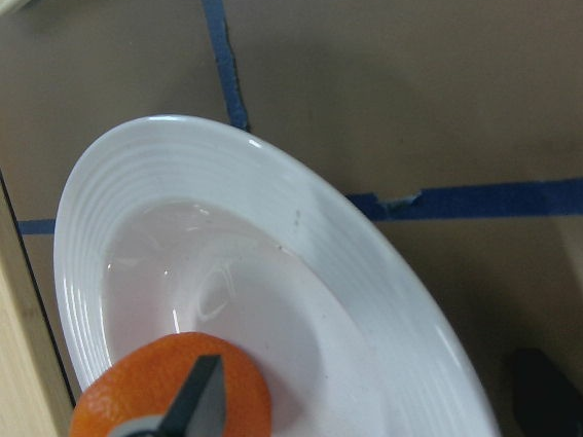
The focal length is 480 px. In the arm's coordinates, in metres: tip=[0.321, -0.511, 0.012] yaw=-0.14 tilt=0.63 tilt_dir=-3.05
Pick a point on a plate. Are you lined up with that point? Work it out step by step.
Plate: pixel (310, 231)
Spot straight below the gripper: (374, 358)
Gap right in the image ≈ -0.007 m
Gap up in the image ≈ 0.051 m
Image right, in the arm's axes = (cos(yaw), sin(yaw)) = (cos(-0.14), sin(-0.14)) = (0.990, -0.140)
Image up, in the arm's axes = (-sin(yaw), cos(yaw)) = (0.140, 0.990)
Move = gap right × image right + gap up × image up = -0.007 × (0.990, -0.140) + 0.051 × (0.140, 0.990) = (0.000, 0.051) m
New position = tip + move = (0.321, -0.511) + (0.000, 0.051) = (0.321, -0.460) m
Length of the move = √(0.000² + 0.051²) = 0.051 m
Lined up (within 0.02 m)? 0.051 ≥ 0.02, so no
